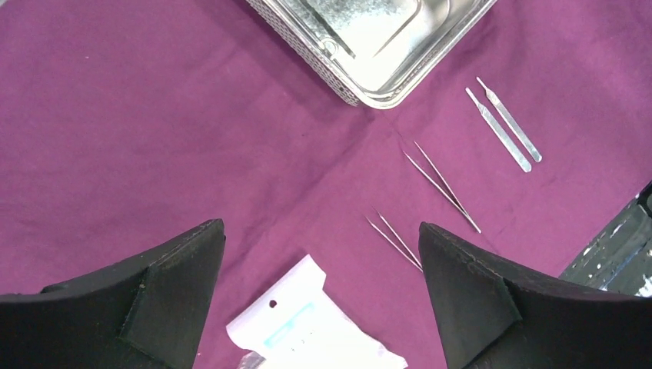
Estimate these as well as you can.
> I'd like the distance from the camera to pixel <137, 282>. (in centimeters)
About 8.0 cm from the camera.
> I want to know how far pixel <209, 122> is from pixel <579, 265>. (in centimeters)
I'd say 46.9 cm.
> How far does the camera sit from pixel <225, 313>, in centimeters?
34.1 cm or so.
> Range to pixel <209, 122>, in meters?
Estimated at 0.319 m.
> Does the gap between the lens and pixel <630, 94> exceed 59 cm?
No.
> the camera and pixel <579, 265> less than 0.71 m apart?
Yes.
